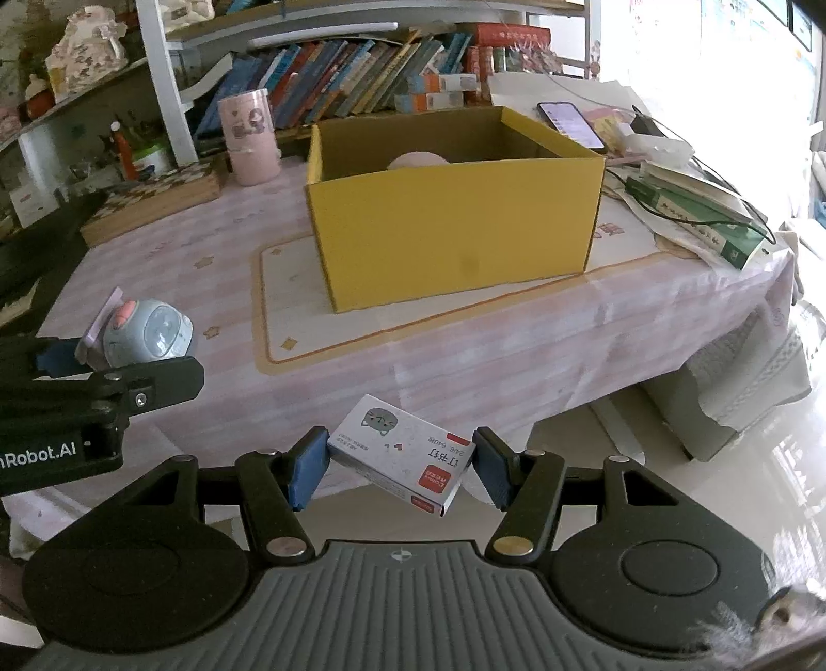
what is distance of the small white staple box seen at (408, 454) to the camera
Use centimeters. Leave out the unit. 13.1
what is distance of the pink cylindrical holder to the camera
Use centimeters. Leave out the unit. 52.5
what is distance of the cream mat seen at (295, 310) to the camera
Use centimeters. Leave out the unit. 33.1
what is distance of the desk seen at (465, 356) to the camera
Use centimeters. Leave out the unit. 30.0
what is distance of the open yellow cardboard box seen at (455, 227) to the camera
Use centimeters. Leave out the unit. 28.1
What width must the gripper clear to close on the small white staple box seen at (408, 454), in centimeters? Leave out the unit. 2.9
